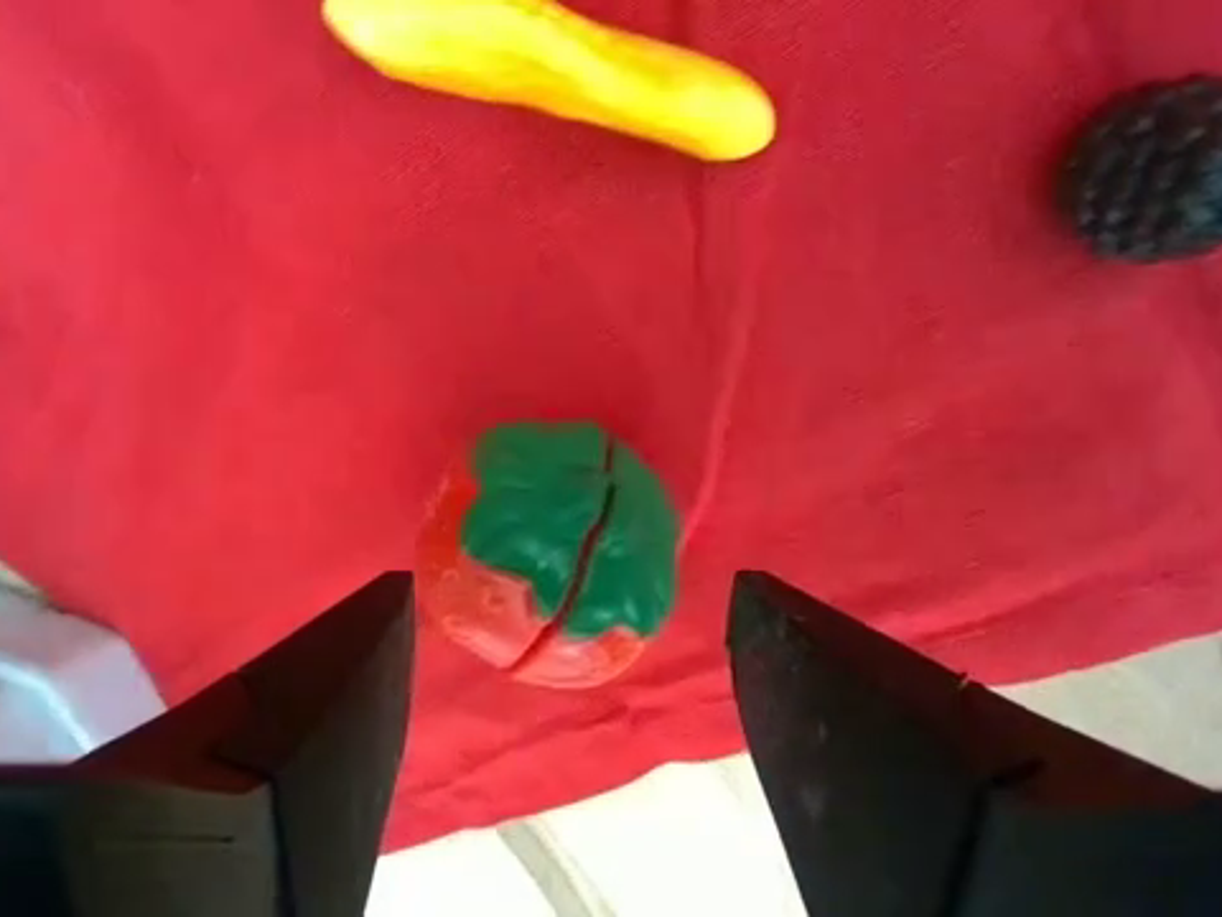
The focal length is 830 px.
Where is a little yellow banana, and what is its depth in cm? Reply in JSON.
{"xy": [551, 75], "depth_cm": 11.5}
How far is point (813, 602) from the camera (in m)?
0.094
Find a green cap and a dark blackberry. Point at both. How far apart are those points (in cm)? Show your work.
Green cap: at (548, 554), depth ≈ 11.7 cm
Dark blackberry: at (1185, 166), depth ≈ 9.5 cm
Gap in the image plane ≈ 8.7 cm
Depth gap = 11.7 - 9.5 = 2.2 cm
Total distance = √(gap in the image plane² + depth gap²) = √(8.7² + 2.2²) = 9.0 cm
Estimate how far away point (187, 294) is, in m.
0.145
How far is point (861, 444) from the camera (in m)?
0.129
